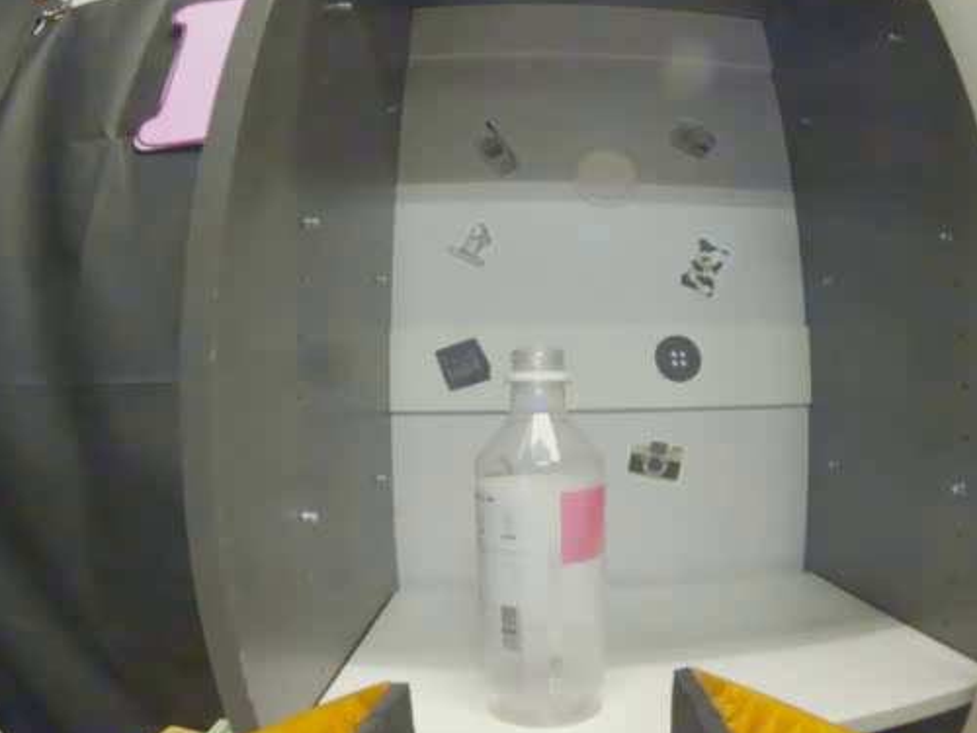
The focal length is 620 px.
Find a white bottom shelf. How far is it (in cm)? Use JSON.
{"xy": [819, 649], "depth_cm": 33.5}
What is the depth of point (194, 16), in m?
0.761
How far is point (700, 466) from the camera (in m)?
0.534
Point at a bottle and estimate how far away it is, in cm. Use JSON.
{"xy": [540, 544], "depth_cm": 27.6}
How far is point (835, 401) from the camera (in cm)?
48.4
